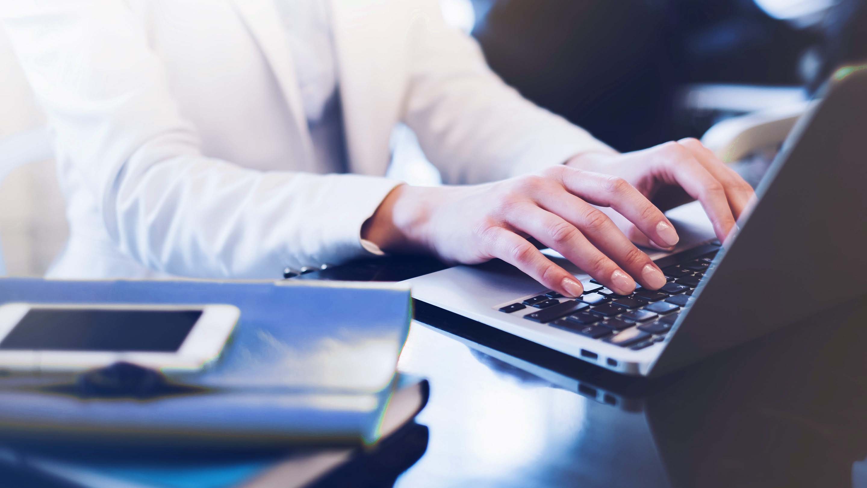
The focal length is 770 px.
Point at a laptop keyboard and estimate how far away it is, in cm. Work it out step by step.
Location: (626, 310)
Opposite edges: (499, 310), (709, 268)
Size in pixels = √((709 − 499)² + (310 − 268)²) = 214 px
Real size ≈ 14.8 cm
Depth = focal length × real size ÷ size in pixels = 770 × 14.8 ÷ 214 = 53.3 cm
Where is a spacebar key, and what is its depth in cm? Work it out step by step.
Location: (556, 312)
Opposite edges: (524, 318), (588, 305)
Size in pixels = √((588 − 524)² + (318 − 305)²) = 65 px
Real size ≈ 4.4 cm
Depth = focal length × real size ÷ size in pixels = 770 × 4.4 ÷ 65 = 52.1 cm
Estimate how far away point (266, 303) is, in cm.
45.0
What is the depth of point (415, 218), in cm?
70.7
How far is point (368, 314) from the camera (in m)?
0.434
